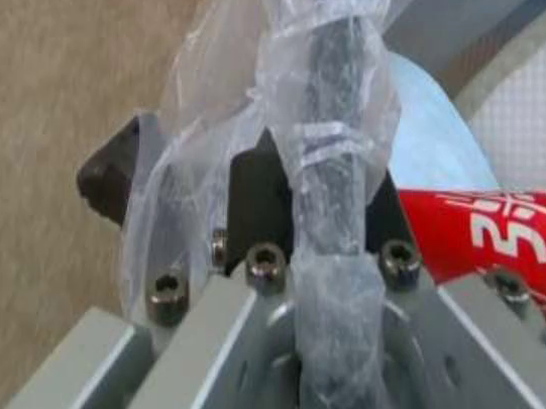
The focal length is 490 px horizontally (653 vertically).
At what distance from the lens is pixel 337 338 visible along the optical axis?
9.4 centimetres

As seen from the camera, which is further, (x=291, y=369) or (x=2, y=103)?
(x=2, y=103)

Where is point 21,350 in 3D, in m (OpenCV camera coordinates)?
(-0.185, 0.080, 0.361)

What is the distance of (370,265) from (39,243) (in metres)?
0.36

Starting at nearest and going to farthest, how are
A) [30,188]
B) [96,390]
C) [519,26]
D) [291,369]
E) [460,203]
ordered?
[96,390]
[291,369]
[460,203]
[519,26]
[30,188]

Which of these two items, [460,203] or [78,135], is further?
[78,135]

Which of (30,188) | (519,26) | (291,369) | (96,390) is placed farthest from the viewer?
(30,188)

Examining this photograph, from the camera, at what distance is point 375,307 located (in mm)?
95

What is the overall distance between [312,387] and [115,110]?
0.39 metres

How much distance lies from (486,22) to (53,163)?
13.86 inches

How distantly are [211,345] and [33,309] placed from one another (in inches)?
13.47

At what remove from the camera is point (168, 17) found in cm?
49.8

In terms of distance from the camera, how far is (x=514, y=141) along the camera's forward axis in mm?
199

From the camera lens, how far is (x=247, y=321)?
0.286ft

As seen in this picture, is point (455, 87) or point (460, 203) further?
point (455, 87)

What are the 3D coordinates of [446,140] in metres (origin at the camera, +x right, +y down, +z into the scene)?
(0.068, -0.019, 0.196)

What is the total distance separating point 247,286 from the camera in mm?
99

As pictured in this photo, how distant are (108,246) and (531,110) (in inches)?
12.59

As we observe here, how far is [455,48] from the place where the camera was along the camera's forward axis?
212mm

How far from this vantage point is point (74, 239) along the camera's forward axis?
15.70 inches

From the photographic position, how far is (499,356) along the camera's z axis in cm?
7.6

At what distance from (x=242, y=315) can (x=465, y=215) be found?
9.7cm

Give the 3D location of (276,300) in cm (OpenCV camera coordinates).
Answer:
(0.0, 1.4, 9.8)
